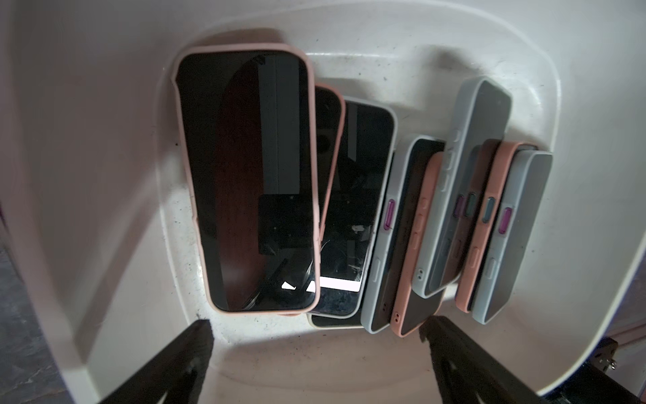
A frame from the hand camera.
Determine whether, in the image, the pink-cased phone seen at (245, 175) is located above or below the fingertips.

The pink-cased phone seen at (245, 175) appears above the fingertips in the image.

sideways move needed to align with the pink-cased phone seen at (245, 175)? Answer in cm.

Should be 4.3 cm to the left.

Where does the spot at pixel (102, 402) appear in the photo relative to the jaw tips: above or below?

The spot at pixel (102, 402) appears below the jaw tips in the photo.

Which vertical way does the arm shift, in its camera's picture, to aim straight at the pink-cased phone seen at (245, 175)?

Up, in the image.

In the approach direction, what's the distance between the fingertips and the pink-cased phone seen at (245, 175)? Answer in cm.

6.0 cm in the pointing direction.

